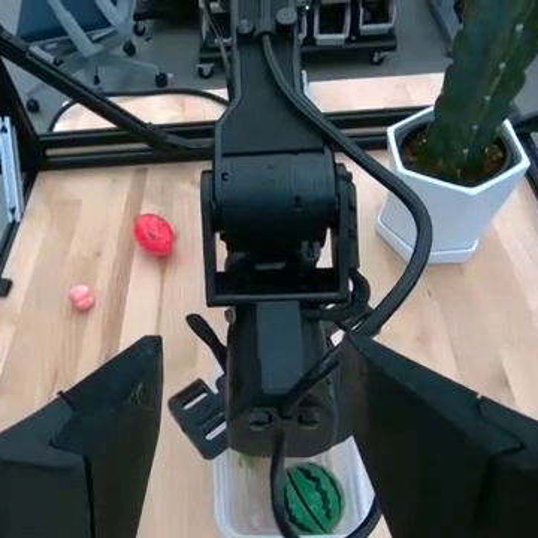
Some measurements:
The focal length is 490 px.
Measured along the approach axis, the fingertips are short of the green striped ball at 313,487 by 0.23 m.
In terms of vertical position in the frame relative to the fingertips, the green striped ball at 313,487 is further down.
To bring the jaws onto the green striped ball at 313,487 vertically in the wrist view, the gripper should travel 0.26 m down.
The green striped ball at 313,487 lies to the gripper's right.
